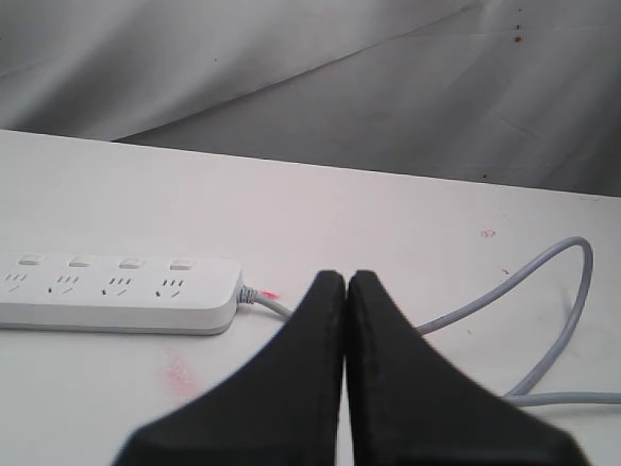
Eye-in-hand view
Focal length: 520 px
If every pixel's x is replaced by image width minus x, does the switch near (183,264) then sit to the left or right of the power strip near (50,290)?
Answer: left
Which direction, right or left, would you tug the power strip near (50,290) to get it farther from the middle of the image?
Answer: left
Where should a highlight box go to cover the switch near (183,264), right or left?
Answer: left
